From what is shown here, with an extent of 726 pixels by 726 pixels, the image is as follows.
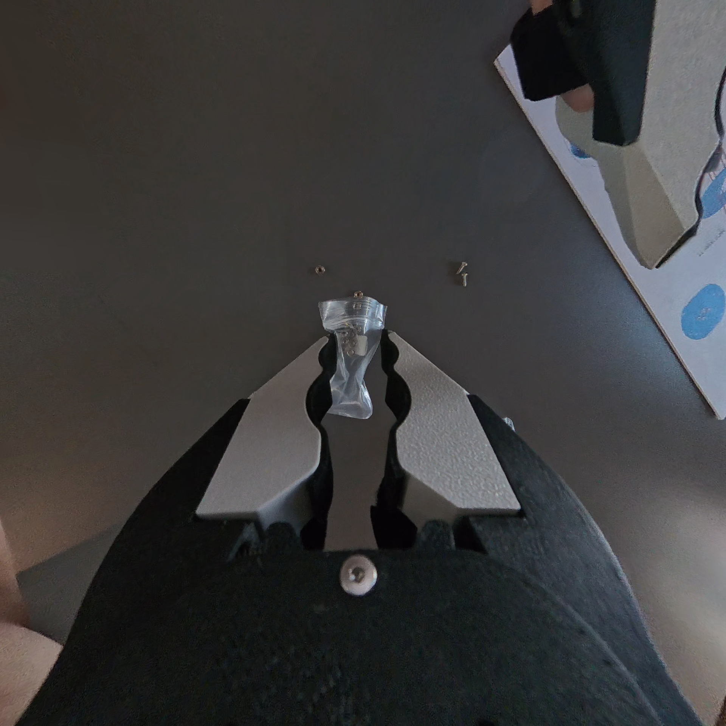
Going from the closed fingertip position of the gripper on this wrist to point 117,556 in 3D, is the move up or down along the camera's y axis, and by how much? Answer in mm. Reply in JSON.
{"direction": "down", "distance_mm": 49}

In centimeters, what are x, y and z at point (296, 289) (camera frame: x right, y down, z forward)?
(-3.2, -3.6, 14.7)

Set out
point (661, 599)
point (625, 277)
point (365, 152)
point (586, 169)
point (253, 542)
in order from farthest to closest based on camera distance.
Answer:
point (661, 599), point (625, 277), point (586, 169), point (365, 152), point (253, 542)

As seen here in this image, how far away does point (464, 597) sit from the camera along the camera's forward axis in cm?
4.8

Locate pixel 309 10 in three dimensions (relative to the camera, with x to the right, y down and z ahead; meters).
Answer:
(-0.022, -0.143, 0.124)

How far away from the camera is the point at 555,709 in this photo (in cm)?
3.8

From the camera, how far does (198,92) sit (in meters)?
0.12

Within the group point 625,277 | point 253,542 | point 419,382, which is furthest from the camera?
point 625,277

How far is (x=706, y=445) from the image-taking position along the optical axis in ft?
0.76

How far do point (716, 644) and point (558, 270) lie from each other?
0.42 meters

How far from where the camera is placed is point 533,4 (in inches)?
3.52

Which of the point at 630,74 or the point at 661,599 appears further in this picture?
the point at 661,599

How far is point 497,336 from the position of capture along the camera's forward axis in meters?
0.17

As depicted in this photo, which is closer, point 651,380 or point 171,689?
point 171,689

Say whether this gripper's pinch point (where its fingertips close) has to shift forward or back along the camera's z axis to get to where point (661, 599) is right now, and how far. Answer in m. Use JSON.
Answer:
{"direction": "forward", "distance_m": 0.109}

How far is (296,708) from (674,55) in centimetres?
14.5

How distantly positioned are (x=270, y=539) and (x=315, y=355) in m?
0.07

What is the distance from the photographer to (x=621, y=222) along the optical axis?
11.3 cm

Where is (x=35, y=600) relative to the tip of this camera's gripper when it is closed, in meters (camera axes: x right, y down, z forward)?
(-0.165, 0.134, 0.001)

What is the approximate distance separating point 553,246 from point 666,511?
233 mm

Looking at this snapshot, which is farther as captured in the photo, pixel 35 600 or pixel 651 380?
pixel 651 380

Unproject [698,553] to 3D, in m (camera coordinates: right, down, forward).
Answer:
(0.285, 0.162, 0.259)

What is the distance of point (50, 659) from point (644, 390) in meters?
0.39

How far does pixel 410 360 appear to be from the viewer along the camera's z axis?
11.2 centimetres

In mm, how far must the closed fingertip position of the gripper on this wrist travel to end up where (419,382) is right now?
59

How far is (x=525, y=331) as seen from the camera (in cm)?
17.8

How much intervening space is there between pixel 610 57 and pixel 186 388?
18.2 cm
